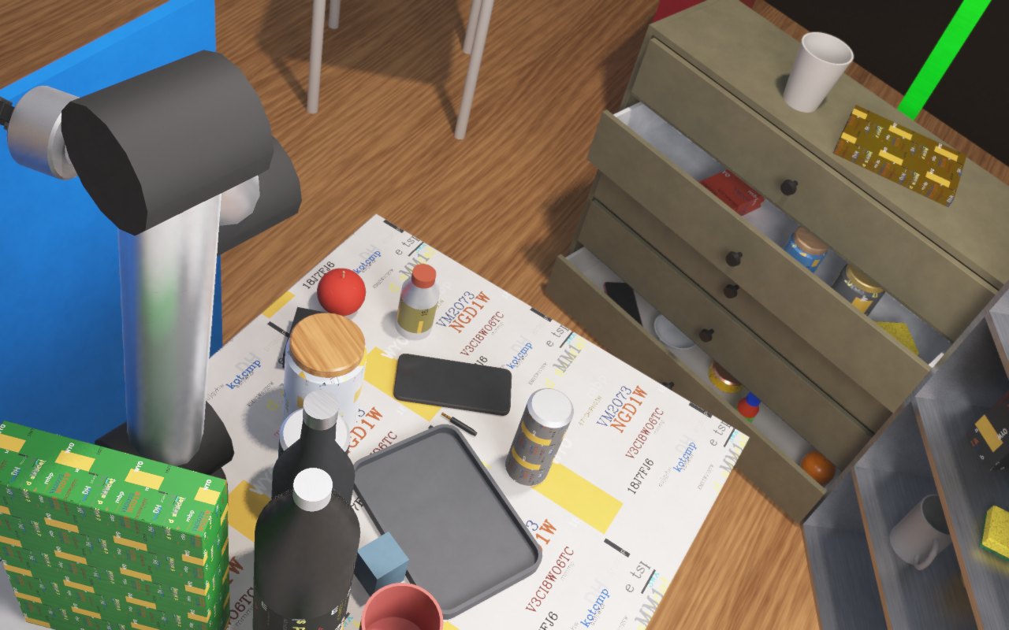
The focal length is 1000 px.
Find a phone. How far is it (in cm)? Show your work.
Position in the image: (453, 384)
Edges: (396, 376), (511, 393)
Apparent span = sqrt((511 - 396)^2 + (393 - 376)^2) = 116 px
Physical span ≈ 14.6 cm
Depth = focal length * physical span / apparent span = 1000 * 14.6 / 116 = 125.9 cm
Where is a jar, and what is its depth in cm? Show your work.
Position in the image: (325, 363)
Edges: (285, 363), (363, 375)
Apparent span = sqrt((363 - 285)^2 + (375 - 363)^2) = 79 px
Physical span ≈ 8.6 cm
Depth = focal length * physical span / apparent span = 1000 * 8.6 / 79 = 108.9 cm
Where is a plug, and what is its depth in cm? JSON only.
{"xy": [460, 424], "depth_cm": 121.6}
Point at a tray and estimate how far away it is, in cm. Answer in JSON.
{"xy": [447, 518], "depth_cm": 113.5}
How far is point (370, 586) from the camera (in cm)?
104.5
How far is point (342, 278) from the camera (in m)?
1.26
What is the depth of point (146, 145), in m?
0.60
